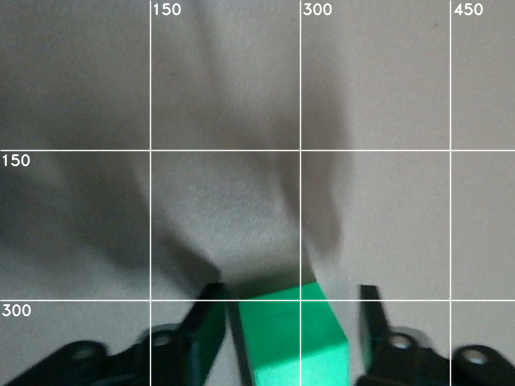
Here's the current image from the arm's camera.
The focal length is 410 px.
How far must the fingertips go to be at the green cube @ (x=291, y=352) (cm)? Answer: I'd put it at 2.9 centimeters.
